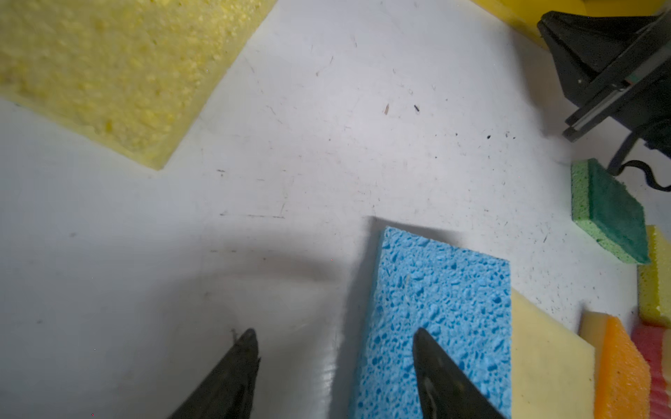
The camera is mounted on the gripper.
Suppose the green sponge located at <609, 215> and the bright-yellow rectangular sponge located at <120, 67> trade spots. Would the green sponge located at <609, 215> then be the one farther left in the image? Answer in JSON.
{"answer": "yes"}
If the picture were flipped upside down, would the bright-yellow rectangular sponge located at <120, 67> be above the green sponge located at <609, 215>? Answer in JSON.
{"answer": "no"}
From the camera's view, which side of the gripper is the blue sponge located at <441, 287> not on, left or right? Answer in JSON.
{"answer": "left"}
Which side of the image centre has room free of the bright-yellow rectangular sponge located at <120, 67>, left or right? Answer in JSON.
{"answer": "right"}
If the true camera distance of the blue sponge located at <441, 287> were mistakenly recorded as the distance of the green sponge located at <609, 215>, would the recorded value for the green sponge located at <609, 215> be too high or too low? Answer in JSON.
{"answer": "too low"}
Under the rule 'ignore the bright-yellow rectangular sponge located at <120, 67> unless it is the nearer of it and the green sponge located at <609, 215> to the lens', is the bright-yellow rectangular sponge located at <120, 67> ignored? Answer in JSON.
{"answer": "no"}
